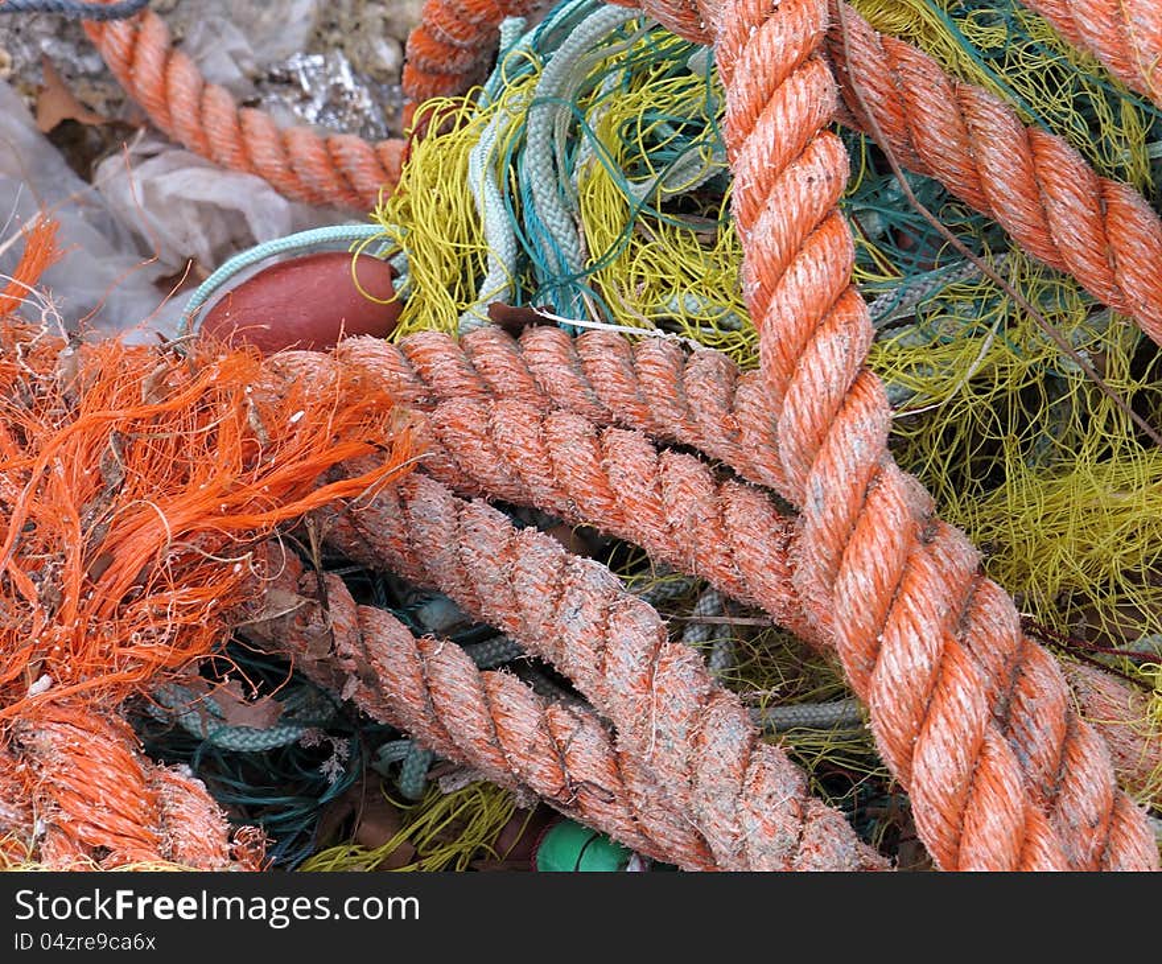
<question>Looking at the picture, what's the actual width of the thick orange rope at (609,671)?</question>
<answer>The real-world width of the thick orange rope at (609,671) is close to 0.046 meters.</answer>
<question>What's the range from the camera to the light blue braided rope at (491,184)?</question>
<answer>The distance from the camera to the light blue braided rope at (491,184) is 1.035 meters.</answer>
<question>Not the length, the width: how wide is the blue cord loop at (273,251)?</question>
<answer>From the image, the width of the blue cord loop at (273,251) is estimated at 0.008 meters.</answer>
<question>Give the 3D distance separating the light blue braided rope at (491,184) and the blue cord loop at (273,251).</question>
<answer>As the crow flies, the light blue braided rope at (491,184) to the blue cord loop at (273,251) is 0.120 meters.</answer>
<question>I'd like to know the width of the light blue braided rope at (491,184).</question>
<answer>Edge to edge, the light blue braided rope at (491,184) spans 0.016 meters.</answer>
